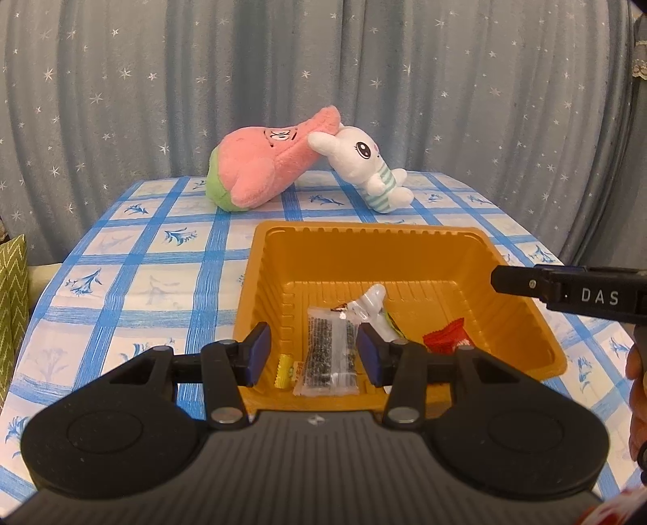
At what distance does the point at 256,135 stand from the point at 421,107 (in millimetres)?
488

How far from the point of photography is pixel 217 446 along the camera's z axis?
0.160 ft

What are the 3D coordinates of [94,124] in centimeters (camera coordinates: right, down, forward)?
(-53.6, -31.8, 53.6)

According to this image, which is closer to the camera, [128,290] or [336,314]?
[336,314]

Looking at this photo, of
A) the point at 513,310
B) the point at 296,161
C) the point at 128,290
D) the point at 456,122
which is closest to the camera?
the point at 513,310

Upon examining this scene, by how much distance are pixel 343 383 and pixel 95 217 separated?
31.91 inches

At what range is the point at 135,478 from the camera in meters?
0.036

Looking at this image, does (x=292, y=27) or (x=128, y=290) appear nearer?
(x=128, y=290)

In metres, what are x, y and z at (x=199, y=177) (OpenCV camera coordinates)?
(-0.257, -0.175, 0.623)

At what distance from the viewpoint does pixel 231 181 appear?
0.417 metres

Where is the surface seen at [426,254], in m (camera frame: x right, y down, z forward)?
(0.131, -0.001, 0.337)

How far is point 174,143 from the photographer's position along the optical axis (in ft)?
2.024

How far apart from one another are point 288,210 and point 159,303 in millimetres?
268

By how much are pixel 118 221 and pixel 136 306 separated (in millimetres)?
243

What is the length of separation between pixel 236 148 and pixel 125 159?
39.5cm

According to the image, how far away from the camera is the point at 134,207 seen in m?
0.492

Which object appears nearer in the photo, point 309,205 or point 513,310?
point 513,310

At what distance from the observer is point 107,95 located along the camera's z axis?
50.4cm

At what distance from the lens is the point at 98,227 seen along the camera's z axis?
42.4 cm

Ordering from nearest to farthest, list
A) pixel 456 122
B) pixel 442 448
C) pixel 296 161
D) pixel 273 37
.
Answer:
pixel 442 448 < pixel 296 161 < pixel 273 37 < pixel 456 122

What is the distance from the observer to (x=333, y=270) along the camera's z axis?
0.340 meters

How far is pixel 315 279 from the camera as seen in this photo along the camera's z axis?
34.4 centimetres

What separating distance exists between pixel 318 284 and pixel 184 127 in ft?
1.720
